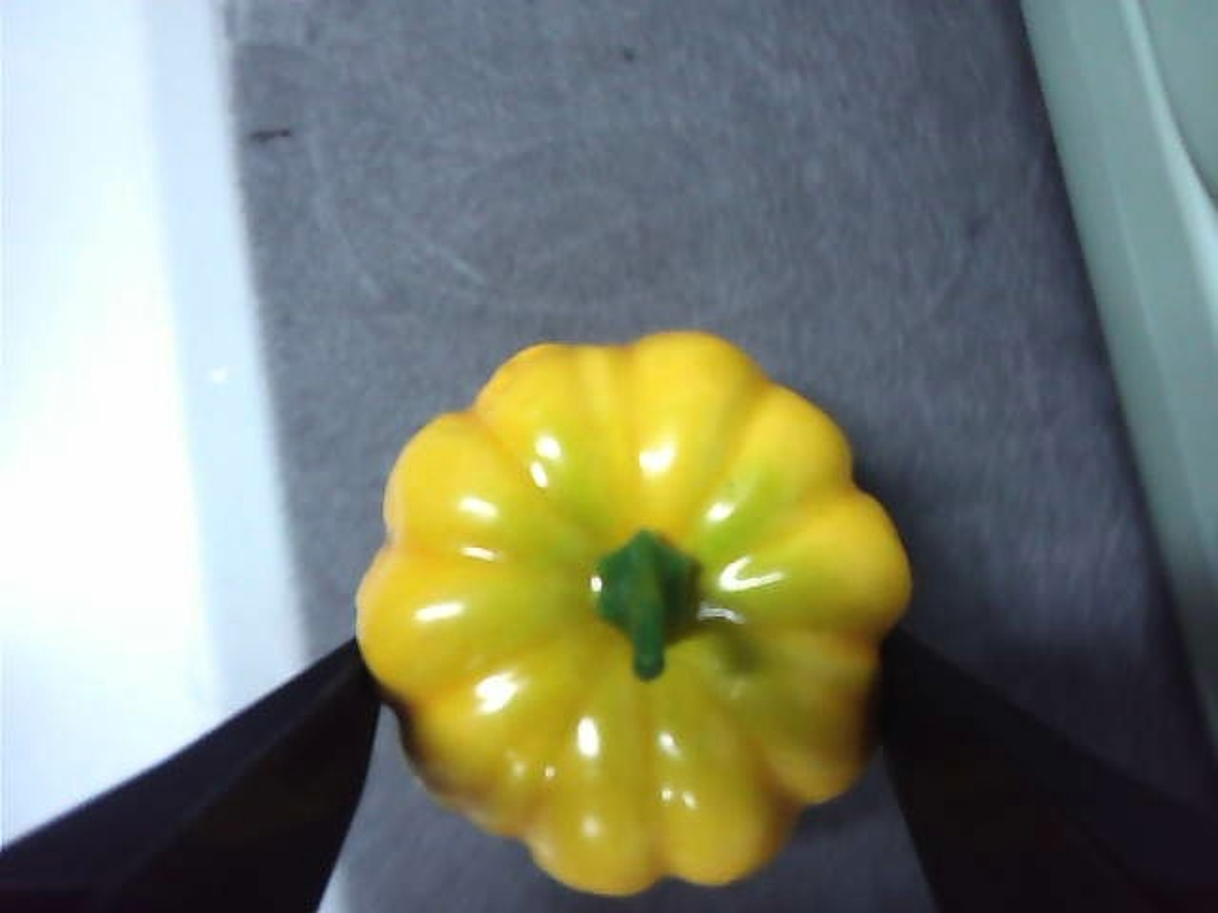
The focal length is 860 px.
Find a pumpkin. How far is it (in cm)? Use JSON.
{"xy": [632, 605], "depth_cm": 9.5}
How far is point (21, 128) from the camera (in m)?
0.179
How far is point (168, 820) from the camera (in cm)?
7.6
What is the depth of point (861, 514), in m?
0.108
